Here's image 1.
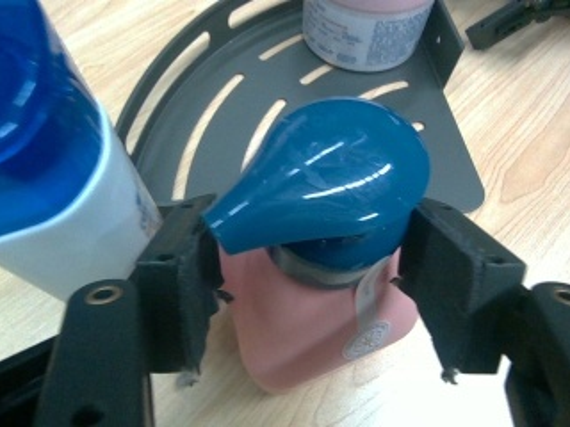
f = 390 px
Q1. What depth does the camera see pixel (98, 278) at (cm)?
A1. Roughly 8.8cm

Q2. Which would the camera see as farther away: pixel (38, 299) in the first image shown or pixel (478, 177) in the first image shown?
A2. Pixel (478, 177) in the first image shown

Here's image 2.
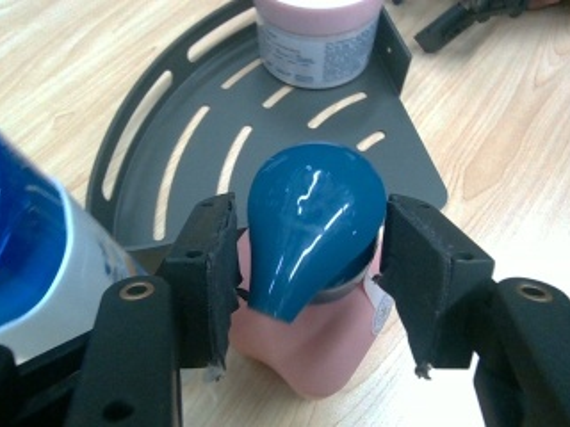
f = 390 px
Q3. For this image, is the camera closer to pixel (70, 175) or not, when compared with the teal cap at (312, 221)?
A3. No

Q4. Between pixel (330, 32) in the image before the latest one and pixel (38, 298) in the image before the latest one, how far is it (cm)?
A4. Roughly 25.0cm

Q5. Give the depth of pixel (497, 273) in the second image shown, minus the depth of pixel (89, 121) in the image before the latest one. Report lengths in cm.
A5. 15.9cm

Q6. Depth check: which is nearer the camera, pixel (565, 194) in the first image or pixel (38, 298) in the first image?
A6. Pixel (38, 298) in the first image

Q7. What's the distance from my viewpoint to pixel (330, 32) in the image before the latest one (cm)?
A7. Roughly 27.2cm

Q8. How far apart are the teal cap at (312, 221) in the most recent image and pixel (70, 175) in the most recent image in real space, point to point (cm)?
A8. Roughly 24.4cm

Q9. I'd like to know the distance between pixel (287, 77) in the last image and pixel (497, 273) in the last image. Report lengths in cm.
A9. Roughly 20.2cm

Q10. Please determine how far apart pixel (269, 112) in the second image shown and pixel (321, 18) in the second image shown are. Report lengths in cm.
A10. Roughly 7.7cm

